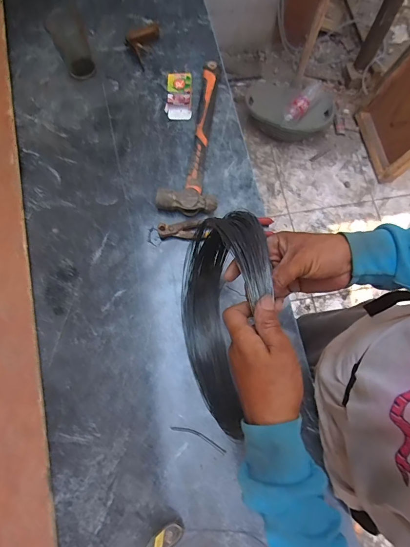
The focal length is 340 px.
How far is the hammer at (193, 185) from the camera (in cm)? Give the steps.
Opposite edges: (210, 60), (206, 214)
Actual size across the line of sight ≈ 32.1 cm
Apparent size = √((210 − 206)² + (214 − 60)²) = 154 px
Distance from the camera = focal length × actual size ÷ apparent size = 340 × 32.1 ÷ 154 = 70.9 cm
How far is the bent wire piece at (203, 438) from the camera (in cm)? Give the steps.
Opposite edges: (171, 426), (226, 452)
Actual size across the line of sight ≈ 10.2 cm
Apparent size = √((226 − 171)² + (452 − 426)²) = 61 px
Distance from the camera = focal length × actual size ÷ apparent size = 340 × 10.2 ÷ 61 = 56.9 cm
